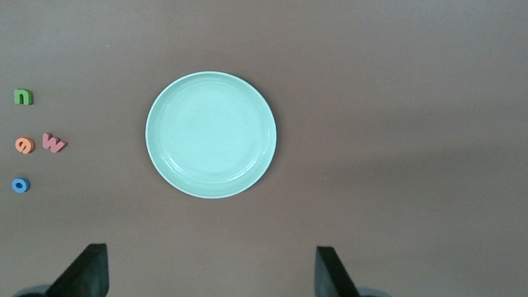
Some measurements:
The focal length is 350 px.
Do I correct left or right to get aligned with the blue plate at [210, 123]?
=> Left
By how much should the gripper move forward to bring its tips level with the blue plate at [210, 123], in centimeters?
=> 39.5 cm
